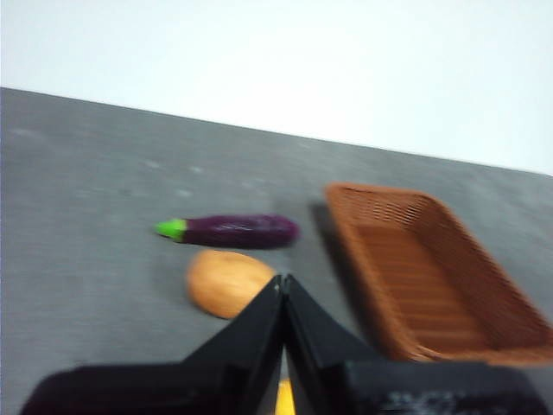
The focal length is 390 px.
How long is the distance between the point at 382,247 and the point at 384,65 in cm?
41.6

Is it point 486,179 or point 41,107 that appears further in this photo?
point 486,179

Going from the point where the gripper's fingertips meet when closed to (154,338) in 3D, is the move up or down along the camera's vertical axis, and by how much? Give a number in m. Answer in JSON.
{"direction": "down", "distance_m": 0.090}

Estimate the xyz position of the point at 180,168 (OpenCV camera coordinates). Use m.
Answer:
(-0.158, -0.062, 0.601)

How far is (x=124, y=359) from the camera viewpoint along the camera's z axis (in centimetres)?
32.9

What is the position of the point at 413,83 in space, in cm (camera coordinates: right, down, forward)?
(27.4, -26.3, 82.8)

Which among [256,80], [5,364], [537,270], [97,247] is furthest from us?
[256,80]

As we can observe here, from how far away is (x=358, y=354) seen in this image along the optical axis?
0.267ft

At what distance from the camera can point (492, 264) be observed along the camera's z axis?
19.52 inches

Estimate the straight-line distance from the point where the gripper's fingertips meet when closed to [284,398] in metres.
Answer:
0.21

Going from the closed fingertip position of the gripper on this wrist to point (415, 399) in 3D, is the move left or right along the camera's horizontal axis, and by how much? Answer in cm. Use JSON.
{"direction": "right", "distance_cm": 1.8}

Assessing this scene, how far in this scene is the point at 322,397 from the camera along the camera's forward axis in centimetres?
7.1

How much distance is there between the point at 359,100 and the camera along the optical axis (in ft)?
2.71

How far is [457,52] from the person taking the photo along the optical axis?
804 millimetres

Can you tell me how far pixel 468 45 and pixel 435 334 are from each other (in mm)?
624

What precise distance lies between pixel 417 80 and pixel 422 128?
119 millimetres

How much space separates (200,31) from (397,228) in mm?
469

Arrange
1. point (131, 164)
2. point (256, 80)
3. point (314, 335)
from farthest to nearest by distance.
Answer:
1. point (256, 80)
2. point (131, 164)
3. point (314, 335)

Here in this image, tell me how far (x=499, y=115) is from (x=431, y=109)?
186mm

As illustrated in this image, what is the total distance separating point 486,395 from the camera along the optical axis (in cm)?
5.2

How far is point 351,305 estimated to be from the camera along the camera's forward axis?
1.499ft

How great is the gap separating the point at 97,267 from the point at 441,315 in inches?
15.49

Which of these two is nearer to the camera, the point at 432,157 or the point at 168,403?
the point at 168,403

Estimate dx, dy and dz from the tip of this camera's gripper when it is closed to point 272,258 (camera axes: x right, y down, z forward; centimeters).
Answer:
(-1.3, 3.5, 35.6)

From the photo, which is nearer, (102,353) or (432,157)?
(102,353)

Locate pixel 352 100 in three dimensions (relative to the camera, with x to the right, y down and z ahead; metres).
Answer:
(0.144, -0.225, 0.822)

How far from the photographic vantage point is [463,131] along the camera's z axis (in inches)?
36.80
